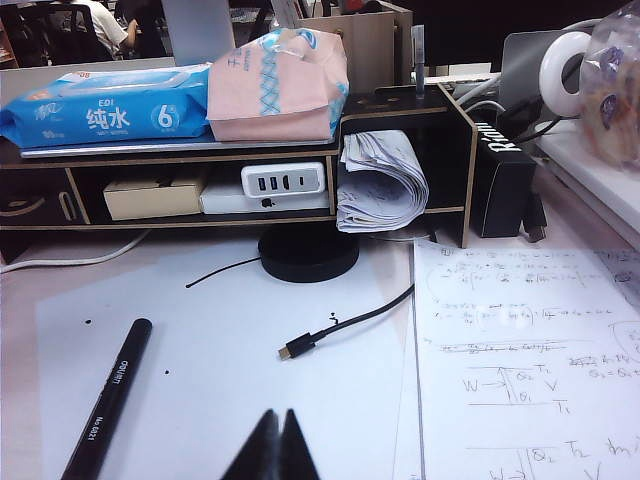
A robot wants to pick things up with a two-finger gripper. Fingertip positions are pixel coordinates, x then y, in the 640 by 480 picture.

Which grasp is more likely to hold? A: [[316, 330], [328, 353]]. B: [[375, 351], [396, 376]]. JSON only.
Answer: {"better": "A", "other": "misses"}

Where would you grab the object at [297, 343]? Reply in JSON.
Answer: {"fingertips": [[338, 320], [356, 340]]}

